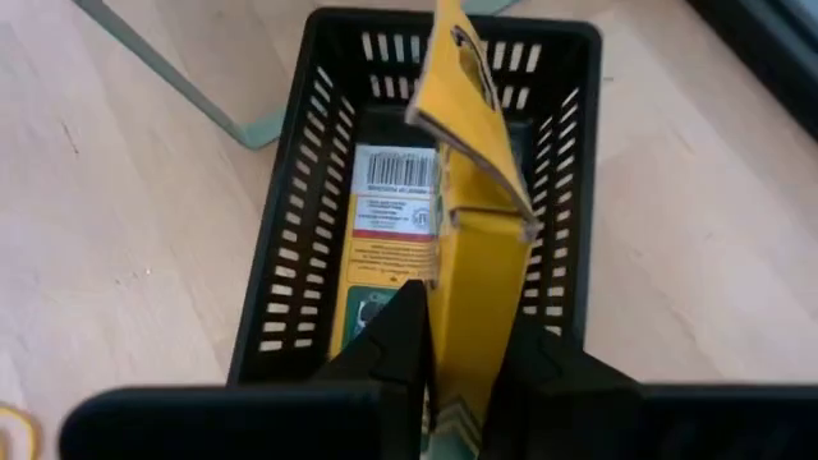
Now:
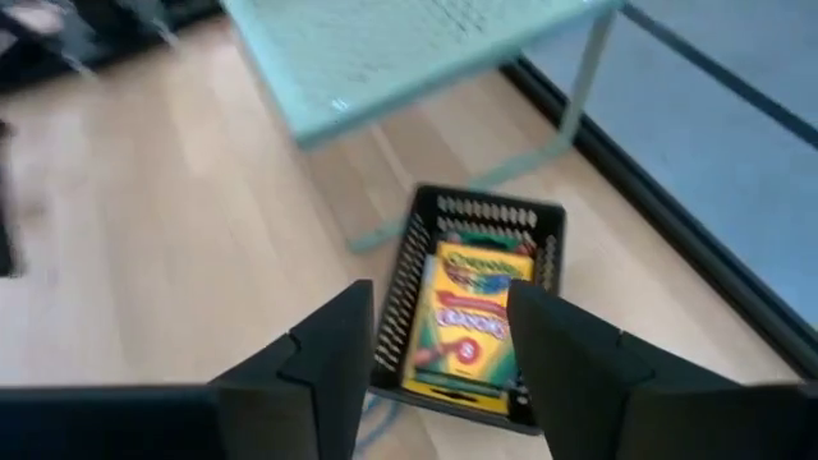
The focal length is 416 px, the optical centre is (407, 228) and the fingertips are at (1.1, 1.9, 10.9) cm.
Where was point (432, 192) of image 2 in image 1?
[343, 23]
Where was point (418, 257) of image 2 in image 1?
[337, 150]
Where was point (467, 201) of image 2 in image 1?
[415, 40]
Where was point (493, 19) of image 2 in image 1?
out of view
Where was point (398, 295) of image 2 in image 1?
[293, 228]
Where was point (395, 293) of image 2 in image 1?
[287, 224]
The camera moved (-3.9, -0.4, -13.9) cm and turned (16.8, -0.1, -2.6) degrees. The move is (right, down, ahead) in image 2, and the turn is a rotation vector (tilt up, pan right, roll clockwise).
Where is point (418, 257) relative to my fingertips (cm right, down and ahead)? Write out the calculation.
Same point in image 1: (337, 150)
Lens distortion: small
Without the rotation = (337, 150) rotated by (-16.8, 0.1, 2.6) degrees = (339, 270)
Disparity in x = 339 − 418 = -79 px
Pixels from centre = 339 − 407 = -68 px
Depth = (focal length × move right − pixels from centre × move ahead) / disparity = (416 × (-3.9) − (-68) × (-13.9)) / (-79) = (-1622.4 − 945.2) / (-79) = -2567.6 / (-79) = 32.5 cm
Right of the camera = (x − centre x) × depth / focal length = (418 − 407) × 32.5 / 416 = 0.9 cm
Down from the camera = (y − centre y) × depth / focal length = (257 − 228) × 32.5 / 416 = 2.3 cm
Offset = (right, down, depth) − fingertips = (0.9, 2.3, 32.5) − (1.1, 1.9, 10.9) = (-0.2, 0.4, 21.6) cm
Is that point where the fingertips would close? no
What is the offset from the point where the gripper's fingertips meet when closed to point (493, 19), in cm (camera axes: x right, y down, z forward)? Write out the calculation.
Same point in image 1: out of view, so can't triangulate
Estimated depth ≈ 25.3 cm
Right of the camera = (x − centre x) × depth / focal length = (493 − 407) × 25.3 / 416 = 5.2 cm
Down from the camera = (y − centre y) × depth / focal length = (19 − 228) × 25.3 / 416 = -12.7 cm
Offset = (right, down, depth) − fingertips = (5.2, -12.7, 25.3) − (1.1, 1.9, 10.9) = (4.1, -14.6, 14.4) cm
Is that point where the fingertips would close? no
